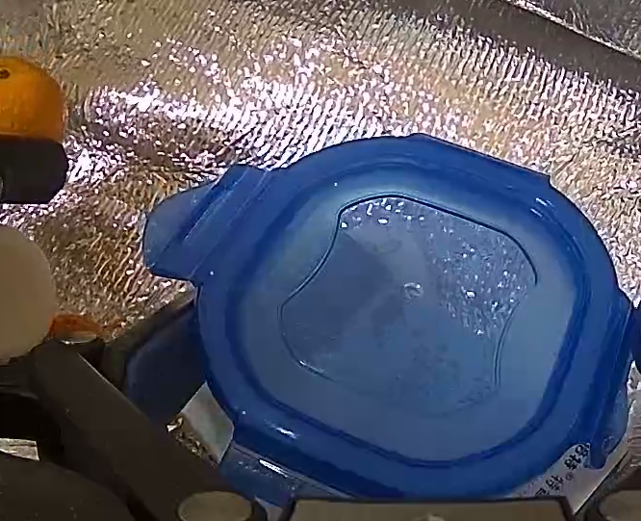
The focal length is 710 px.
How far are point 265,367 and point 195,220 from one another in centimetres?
3.7

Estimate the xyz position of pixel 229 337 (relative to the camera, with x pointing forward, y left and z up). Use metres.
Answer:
(0.124, 0.016, -0.013)

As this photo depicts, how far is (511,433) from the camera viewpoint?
112 mm

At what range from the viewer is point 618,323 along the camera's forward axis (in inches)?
4.80

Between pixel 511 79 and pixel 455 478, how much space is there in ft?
0.575

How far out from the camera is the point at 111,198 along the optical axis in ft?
0.844

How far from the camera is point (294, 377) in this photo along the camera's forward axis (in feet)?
0.392

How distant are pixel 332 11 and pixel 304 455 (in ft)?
0.634

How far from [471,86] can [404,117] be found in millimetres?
26

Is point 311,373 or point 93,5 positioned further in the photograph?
point 93,5

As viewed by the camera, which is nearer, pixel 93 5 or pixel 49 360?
pixel 49 360

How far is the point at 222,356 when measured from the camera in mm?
121

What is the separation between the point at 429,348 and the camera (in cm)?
12.3

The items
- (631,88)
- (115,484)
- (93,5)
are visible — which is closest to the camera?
(115,484)

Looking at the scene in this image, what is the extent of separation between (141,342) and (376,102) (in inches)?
6.59

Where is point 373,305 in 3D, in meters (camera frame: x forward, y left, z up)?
(0.128, -0.009, -0.008)

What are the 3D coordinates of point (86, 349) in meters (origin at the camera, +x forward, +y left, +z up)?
(0.098, 0.033, -0.013)

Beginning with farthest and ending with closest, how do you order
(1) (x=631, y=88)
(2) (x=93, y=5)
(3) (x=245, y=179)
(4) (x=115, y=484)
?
(2) (x=93, y=5) → (1) (x=631, y=88) → (3) (x=245, y=179) → (4) (x=115, y=484)

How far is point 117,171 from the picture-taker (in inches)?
10.24

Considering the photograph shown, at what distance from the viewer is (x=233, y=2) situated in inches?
10.50

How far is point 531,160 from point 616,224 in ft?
0.121

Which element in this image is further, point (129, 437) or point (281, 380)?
point (281, 380)

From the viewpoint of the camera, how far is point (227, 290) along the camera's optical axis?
5.07 inches
